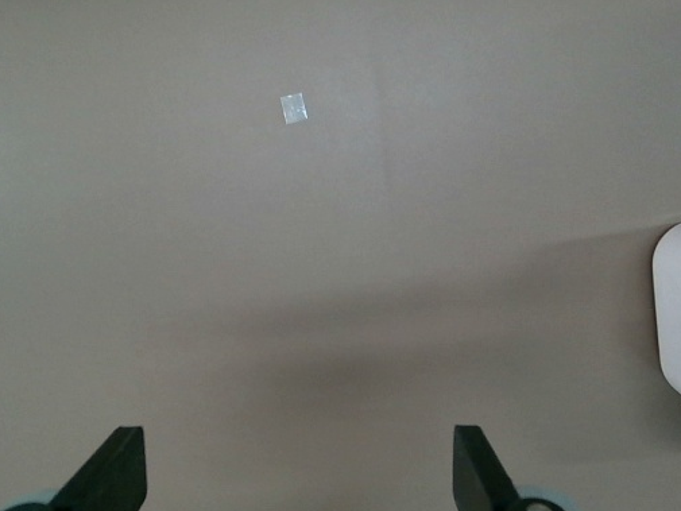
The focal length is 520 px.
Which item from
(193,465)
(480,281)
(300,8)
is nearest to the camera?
(300,8)

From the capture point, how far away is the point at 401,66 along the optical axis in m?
0.537

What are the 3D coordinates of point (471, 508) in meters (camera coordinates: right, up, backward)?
(0.034, -0.066, -0.137)

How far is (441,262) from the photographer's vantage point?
0.571m

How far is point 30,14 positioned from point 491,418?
67.4 cm

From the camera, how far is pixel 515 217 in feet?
1.834

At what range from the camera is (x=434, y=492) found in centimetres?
62.2

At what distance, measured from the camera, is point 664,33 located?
520 millimetres

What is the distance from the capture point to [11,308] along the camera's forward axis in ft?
1.982

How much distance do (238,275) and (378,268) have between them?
156mm

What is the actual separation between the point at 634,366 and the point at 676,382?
4.6 centimetres

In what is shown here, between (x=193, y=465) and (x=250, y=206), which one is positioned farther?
(x=193, y=465)

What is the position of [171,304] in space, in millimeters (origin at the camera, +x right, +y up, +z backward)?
(-192, -55, -594)

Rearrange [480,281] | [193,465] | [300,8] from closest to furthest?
[300,8]
[480,281]
[193,465]

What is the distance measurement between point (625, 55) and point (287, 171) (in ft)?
1.201

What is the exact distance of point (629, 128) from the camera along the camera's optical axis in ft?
1.765

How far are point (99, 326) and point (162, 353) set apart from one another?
0.263 ft

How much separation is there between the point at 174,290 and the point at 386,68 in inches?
13.25

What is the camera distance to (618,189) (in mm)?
549

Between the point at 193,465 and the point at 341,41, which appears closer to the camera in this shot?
the point at 341,41

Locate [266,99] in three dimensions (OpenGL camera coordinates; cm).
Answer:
(-7.9, 16.6, -54.9)

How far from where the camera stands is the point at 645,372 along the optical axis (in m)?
0.581

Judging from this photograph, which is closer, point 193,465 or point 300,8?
point 300,8
